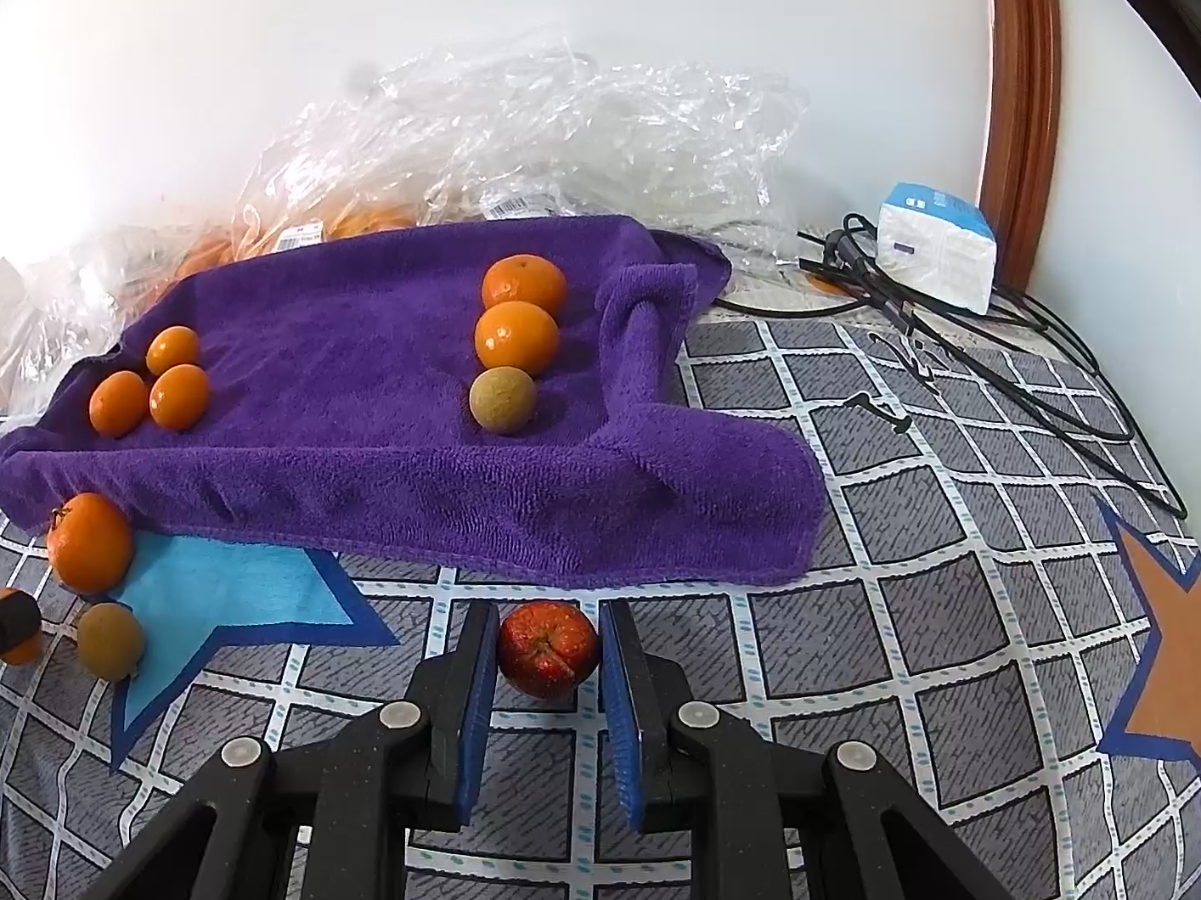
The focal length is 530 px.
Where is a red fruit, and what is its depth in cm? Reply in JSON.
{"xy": [548, 649], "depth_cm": 10.8}
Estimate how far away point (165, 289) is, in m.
0.317
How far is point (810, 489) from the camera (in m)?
0.133
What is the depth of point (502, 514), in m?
0.141
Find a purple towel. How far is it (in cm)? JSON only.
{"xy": [386, 466], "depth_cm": 13.9}
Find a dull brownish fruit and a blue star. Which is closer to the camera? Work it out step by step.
Dull brownish fruit: at (503, 400), depth ≈ 18.2 cm
Blue star: at (233, 585), depth ≈ 15.7 cm
Comparison: 15.7 < 18.2
Closer: blue star
